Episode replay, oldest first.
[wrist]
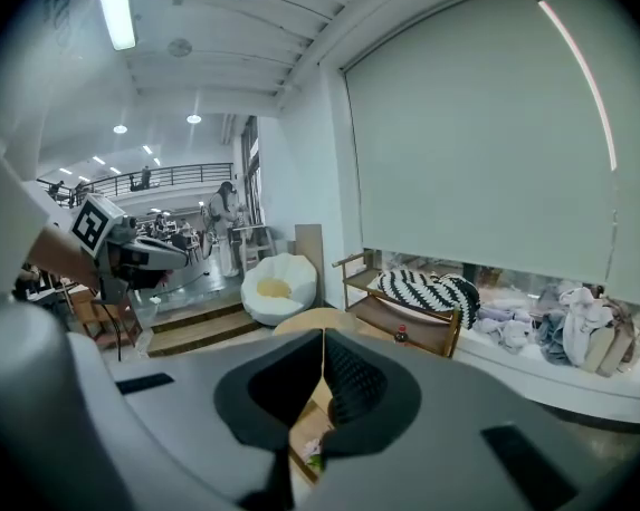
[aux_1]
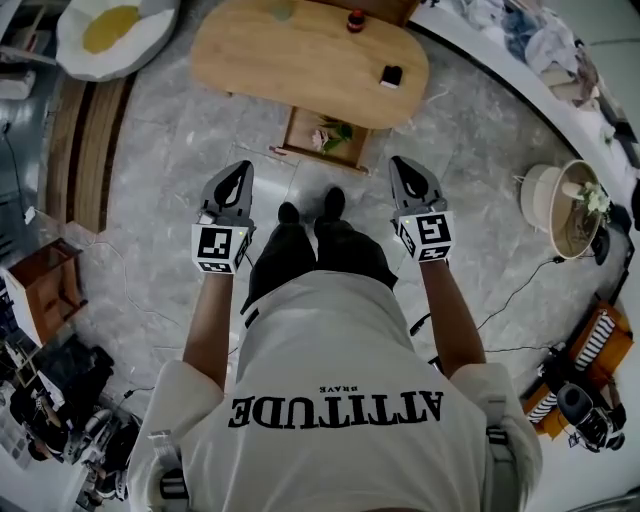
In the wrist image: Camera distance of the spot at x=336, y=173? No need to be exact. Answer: 1.3 metres
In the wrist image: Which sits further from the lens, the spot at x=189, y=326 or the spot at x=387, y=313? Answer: The spot at x=189, y=326
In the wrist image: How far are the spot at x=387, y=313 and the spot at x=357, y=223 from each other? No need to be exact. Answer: 0.8 metres
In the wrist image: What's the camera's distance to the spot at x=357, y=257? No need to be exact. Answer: 1.1 metres
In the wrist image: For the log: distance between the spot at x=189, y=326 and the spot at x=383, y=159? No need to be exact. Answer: 2.5 metres
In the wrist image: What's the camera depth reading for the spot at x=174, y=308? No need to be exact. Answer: 1.7 metres
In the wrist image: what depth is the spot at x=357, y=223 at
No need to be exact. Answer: 1.5 metres
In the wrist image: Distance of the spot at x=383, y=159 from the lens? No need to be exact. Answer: 1.2 metres
